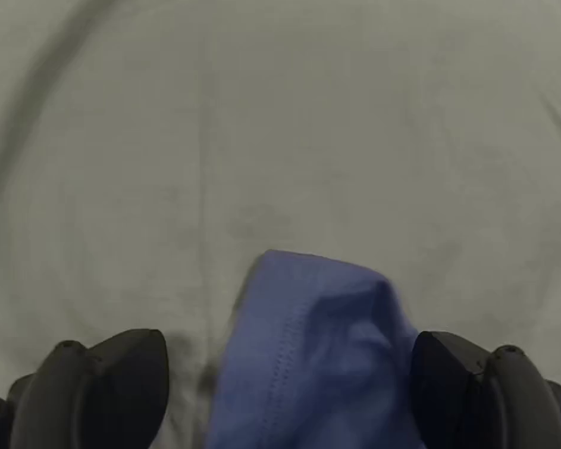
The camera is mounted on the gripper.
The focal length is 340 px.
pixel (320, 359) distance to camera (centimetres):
10.4
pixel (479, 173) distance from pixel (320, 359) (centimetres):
10.7
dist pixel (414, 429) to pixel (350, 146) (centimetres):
11.2
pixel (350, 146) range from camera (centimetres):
13.7
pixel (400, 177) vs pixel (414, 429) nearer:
pixel (414, 429)
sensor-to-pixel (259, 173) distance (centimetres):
12.9
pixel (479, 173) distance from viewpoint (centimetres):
13.7
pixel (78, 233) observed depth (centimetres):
11.4
